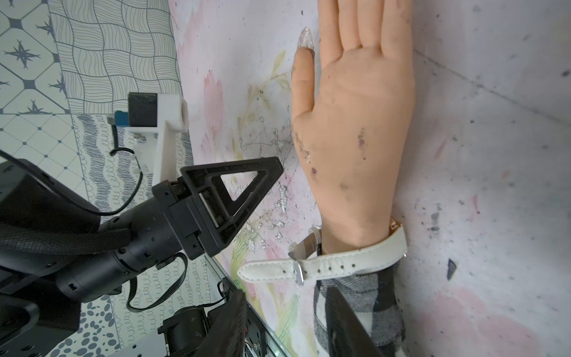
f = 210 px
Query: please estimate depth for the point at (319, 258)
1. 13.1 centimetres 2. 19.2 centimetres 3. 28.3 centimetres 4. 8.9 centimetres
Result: 1. 13.1 centimetres
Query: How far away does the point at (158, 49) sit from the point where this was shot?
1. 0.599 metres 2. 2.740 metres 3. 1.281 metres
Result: 1. 0.599 metres
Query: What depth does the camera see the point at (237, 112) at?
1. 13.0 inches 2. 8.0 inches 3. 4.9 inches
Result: 1. 13.0 inches
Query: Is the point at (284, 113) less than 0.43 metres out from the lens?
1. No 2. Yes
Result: 2. Yes
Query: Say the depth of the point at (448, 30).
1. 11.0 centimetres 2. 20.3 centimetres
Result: 1. 11.0 centimetres
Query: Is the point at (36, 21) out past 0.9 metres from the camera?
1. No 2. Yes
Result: 1. No
